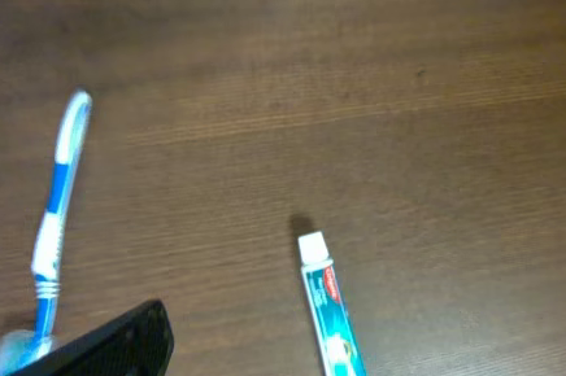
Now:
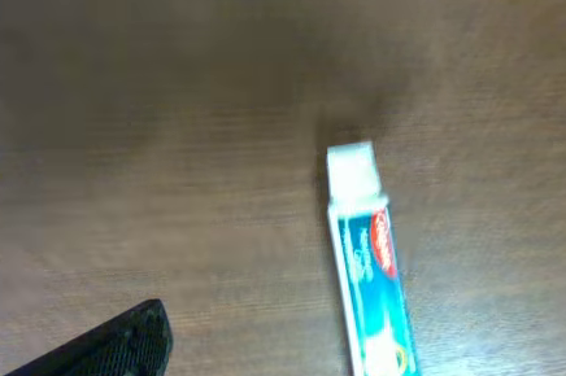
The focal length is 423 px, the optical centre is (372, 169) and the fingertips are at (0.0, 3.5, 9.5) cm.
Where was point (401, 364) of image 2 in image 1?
[348, 351]
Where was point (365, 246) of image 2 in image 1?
[322, 287]
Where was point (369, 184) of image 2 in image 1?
[322, 253]
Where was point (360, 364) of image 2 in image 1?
[325, 355]
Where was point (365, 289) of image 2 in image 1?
[324, 311]
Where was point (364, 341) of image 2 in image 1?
[326, 340]
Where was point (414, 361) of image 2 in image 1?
[356, 350]
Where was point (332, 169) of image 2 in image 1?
[301, 246]
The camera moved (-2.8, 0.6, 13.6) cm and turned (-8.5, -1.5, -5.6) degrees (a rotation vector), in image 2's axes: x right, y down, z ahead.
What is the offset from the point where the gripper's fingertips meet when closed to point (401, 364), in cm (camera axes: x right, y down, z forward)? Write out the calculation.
Match in image 1: (348, 351)
Lens distortion: small
Corrected for the turn = (348, 351) rotated by (8.5, 1.5, 5.6) degrees = (346, 278)
Shift in y = 278 - 364 = -86 px
Pixels from centre = 278 - 169 = 109 px
Depth = (focal length * move down - pixels from centre * move ahead) / shift = (423 * 0.6 - 109 * 13.6) / (-86) = (253.8 - 1482.4) / (-86) = -1228.6 / (-86) = 14.3 cm
Right of the camera = (x - centre x) * depth / focal length = (401 - 372) * 14.3 / 423 = 1.0 cm
Down from the camera = (y - centre y) * depth / focal length = (364 - 169) * 14.3 / 423 = 6.6 cm
Offset = (right, down, depth) - fingertips = (1.0, 6.6, 14.3) - (0.0, 3.5, 9.5) = (1.0, 3.1, 4.8) cm
Is that point where the fingertips would close? no
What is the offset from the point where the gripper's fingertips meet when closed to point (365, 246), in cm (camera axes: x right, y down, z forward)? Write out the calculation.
Match in image 1: (322, 287)
Lens distortion: small
Corrected for the turn = (322, 287) rotated by (8.5, 1.5, 5.6) degrees = (327, 217)
Shift in x = 327 - 365 = -38 px
Pixels from centre = 327 - 372 = -45 px
Depth = (focal length * move right - pixels from centre * move ahead) / shift = (423 * (-2.8) - (-45) * 13.6) / (-38) = (-1184.4 - (-612)) / (-38) = -572.4 / (-38) = 15.1 cm
Right of the camera = (x - centre x) * depth / focal length = (365 - 372) * 15.1 / 423 = -0.2 cm
Down from the camera = (y - centre y) * depth / focal length = (246 - 169) * 15.1 / 423 = 2.7 cm
Offset = (right, down, depth) - fingertips = (-0.2, 2.7, 15.1) - (0.0, 3.5, 9.5) = (-0.2, -0.8, 5.6) cm
Is that point where the fingertips would close? no
